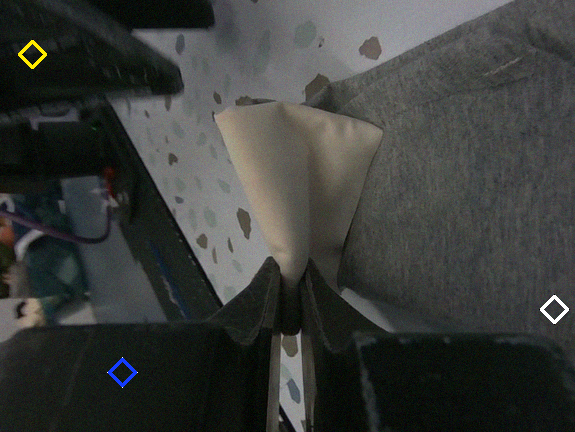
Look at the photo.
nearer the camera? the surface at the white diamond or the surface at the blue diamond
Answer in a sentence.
The surface at the blue diamond is in front.
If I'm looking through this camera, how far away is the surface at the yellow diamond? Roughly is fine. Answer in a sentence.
The depth is 5 in.
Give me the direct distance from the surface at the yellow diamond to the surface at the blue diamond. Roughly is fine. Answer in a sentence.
They're about 6 in apart.
